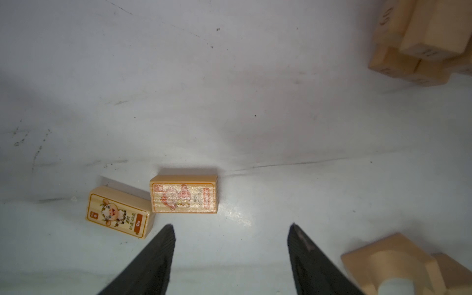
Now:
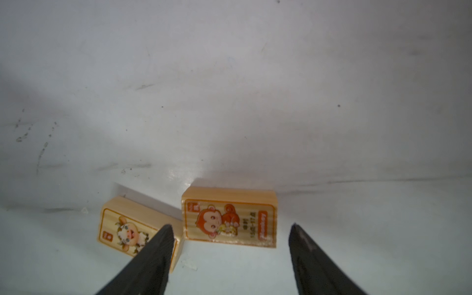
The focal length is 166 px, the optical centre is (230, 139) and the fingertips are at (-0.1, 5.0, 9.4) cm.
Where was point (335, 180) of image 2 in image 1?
[257, 165]
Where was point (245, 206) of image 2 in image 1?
[194, 185]
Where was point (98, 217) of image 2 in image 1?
[86, 202]
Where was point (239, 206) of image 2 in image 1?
[190, 185]
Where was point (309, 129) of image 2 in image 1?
[238, 131]
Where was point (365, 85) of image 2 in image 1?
[270, 102]
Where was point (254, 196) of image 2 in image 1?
[200, 178]
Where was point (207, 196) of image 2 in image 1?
[168, 180]
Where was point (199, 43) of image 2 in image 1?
[160, 73]
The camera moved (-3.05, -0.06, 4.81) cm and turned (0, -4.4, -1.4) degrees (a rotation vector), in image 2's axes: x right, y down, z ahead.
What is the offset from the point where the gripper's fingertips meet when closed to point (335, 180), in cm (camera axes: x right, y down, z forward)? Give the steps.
Match in image 1: (257, 165)
Lens distortion: small
Corrected for the turn = (257, 165) rotated by (0, 4.4, 1.4) degrees = (270, 166)
Parallax in x = 270 − 335 = -65 px
Pixels from centre = 270 − 230 = 40 px
Depth = (focal length × move right − pixels from centre × move ahead) ÷ parallax = (166 × (-3.05) − 40 × 4.81) ÷ (-65) = (-506.3 − 192.4) ÷ (-65) = -698.7 ÷ (-65) = 10.7 cm
Right of the camera ≈ 6.9 cm
Down from the camera ≈ 2.5 cm
From the fingertips = (right, down, depth) − fingertips = (6.9, 2.5, 10.7) − (-0.1, 5.0, 9.4) = (7.0, -2.5, 1.3) cm
Between the fingers? no
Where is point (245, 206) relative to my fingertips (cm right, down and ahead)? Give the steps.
Match in image 1: (194, 185)
Lens distortion: small
Corrected for the turn = (194, 185) rotated by (0, 4.4, 1.4) degrees = (206, 184)
Parallax in x = 206 − 245 = -39 px
Pixels from centre = 206 − 230 = -24 px
Depth = (focal length × move right − pixels from centre × move ahead) ÷ parallax = (166 × (-3.05) − (-24) × 4.81) ÷ (-39) = (-506.3 − (-115.44)) ÷ (-39) = -390.86 ÷ (-39) = 10.0 cm
Right of the camera ≈ 0.9 cm
Down from the camera ≈ 3.8 cm
From the fingertips = (right, down, depth) − fingertips = (0.9, 3.8, 10.0) − (-0.1, 5.0, 9.4) = (1.0, -1.2, 0.6) cm
Between the fingers? maybe
